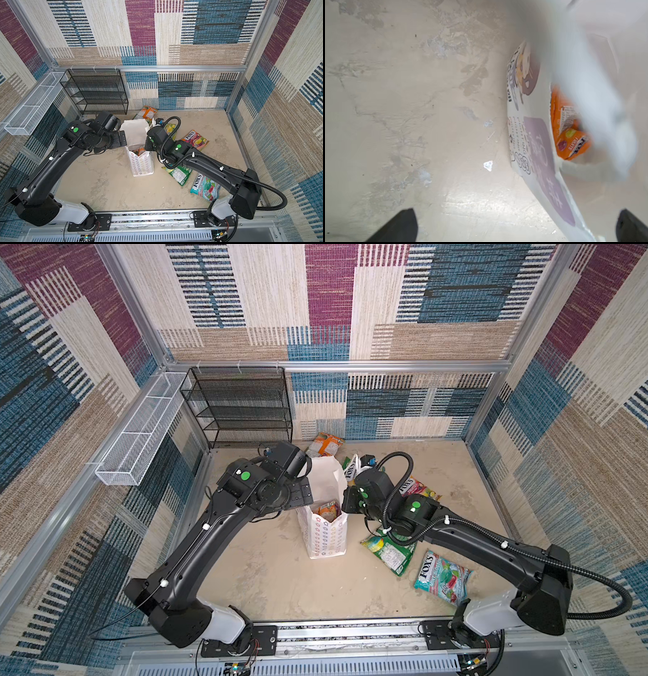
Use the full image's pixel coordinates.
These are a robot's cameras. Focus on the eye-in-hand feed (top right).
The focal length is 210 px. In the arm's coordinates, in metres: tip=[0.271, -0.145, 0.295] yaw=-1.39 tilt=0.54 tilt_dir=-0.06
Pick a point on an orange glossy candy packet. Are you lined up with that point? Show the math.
Orange glossy candy packet: pixel (571, 142)
Where the gripper would land: (489, 144)
Error right in the picture ≈ 0.122 m
Error up in the picture ≈ 0.009 m
Picture right, in the arm's axes = (cos(yaw), sin(yaw)) = (cos(-1.39), sin(-1.39)) = (0.180, -0.984)
Picture up, in the arm's axes = (-sin(yaw), cos(yaw)) = (0.984, 0.180)
Move = error right × picture right + error up × picture up = 0.122 × (0.180, -0.984) + 0.009 × (0.984, 0.180) = (0.031, -0.118) m
New position = tip + move = (0.271, -0.145) + (0.031, -0.118) = (0.302, -0.263) m
Distance to move = √(0.031² + (-0.118)²) = 0.122 m
Lined up (within 0.02 m)? 0.122 ≥ 0.02, so no
